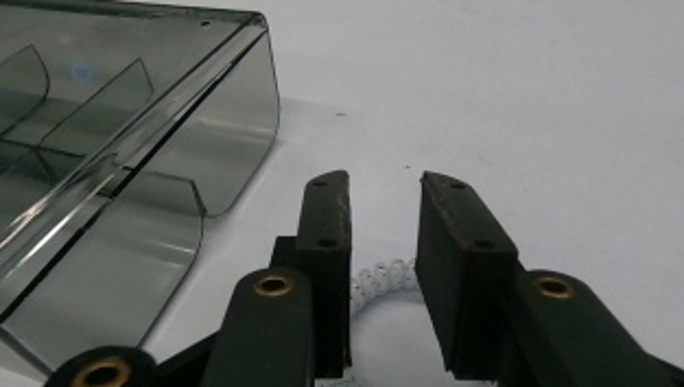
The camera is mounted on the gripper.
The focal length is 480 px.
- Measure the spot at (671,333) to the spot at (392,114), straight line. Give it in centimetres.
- Approximately 12.3 cm
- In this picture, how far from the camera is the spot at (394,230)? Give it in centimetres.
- Approximately 15.5 cm
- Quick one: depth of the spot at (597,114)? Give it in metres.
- Approximately 0.191 m
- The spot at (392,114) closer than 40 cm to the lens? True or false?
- True
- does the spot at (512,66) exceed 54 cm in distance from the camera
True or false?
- False
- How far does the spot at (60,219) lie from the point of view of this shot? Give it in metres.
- Approximately 0.101 m
